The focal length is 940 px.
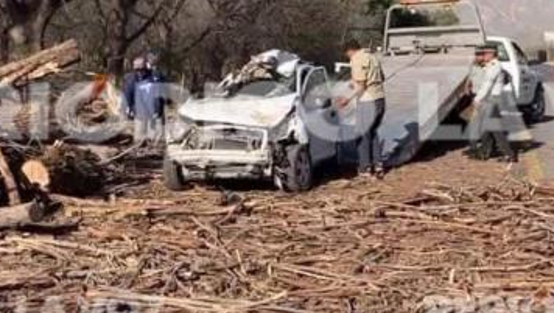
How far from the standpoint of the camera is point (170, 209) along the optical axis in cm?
925

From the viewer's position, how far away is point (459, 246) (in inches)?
308

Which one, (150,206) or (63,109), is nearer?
(150,206)

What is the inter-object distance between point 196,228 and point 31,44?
1597 centimetres

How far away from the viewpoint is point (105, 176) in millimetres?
11342

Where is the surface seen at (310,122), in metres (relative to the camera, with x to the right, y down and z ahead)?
(0.41, -0.43, 11.65)

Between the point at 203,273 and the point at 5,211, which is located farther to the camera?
the point at 5,211

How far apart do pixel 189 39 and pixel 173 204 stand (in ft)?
76.2

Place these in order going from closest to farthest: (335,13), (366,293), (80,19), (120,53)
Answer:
1. (366,293)
2. (120,53)
3. (80,19)
4. (335,13)

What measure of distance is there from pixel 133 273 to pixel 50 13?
59.4 feet

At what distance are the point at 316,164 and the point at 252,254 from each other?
4.41m

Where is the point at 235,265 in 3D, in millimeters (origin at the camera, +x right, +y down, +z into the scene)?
(-308, 814, 7123)

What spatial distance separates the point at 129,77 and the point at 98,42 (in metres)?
17.0

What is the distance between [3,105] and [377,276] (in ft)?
18.4

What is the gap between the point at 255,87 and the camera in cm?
1223

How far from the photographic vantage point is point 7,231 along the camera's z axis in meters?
8.14

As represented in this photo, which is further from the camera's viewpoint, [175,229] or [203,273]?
[175,229]

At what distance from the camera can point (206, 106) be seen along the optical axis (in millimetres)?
11353

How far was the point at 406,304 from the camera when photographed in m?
6.16

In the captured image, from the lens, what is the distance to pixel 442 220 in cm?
876

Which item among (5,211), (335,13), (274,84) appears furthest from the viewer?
(335,13)

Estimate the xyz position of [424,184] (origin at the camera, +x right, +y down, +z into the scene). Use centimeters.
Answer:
(178, 34, 1142)

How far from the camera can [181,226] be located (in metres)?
8.59
